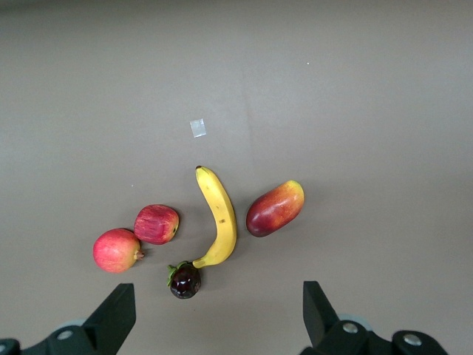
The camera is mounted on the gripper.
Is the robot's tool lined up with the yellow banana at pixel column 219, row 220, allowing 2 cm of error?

No

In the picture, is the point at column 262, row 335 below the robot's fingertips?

Yes

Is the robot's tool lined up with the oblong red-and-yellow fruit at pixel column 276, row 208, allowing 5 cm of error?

No

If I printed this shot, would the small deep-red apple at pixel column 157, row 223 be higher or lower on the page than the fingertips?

Higher

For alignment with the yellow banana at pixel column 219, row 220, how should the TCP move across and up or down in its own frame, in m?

left 0.024; down 0.038

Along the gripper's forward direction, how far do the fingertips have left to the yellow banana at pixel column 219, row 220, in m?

0.346

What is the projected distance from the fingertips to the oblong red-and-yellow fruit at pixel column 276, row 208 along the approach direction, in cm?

32.6

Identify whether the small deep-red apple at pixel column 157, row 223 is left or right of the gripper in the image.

left

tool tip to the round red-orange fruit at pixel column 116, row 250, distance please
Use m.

0.389

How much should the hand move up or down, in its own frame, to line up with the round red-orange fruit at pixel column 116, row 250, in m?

down 0.086

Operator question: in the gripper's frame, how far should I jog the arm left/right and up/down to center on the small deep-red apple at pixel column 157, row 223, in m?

left 0.130; down 0.040

